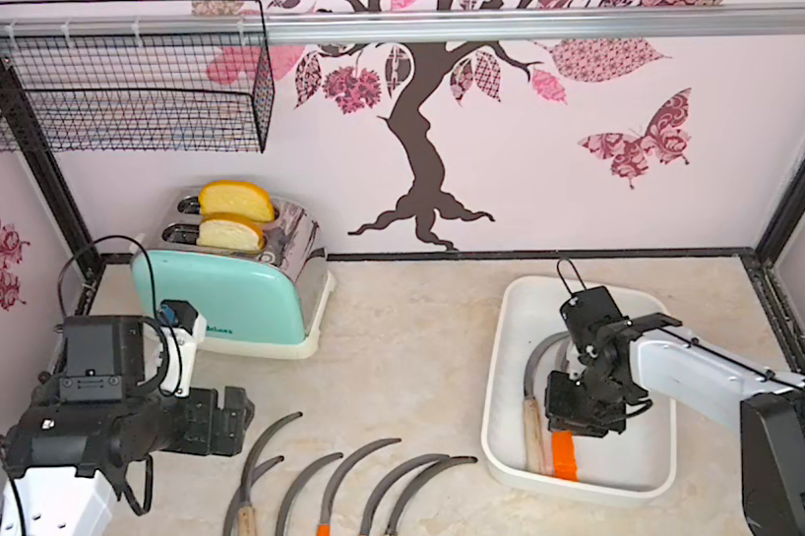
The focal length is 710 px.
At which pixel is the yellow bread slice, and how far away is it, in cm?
(263, 208), 103.4 cm
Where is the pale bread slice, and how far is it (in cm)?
(227, 232), 99.7 cm
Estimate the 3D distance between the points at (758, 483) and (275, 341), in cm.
71.1
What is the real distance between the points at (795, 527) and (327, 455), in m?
0.614
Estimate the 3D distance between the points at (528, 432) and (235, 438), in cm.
44.9
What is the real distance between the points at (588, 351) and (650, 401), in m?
0.101
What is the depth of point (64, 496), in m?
0.481
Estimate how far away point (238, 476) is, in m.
0.974
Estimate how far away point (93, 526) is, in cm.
50.0
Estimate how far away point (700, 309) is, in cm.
119.6
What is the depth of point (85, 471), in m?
0.497
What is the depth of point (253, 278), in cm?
99.7
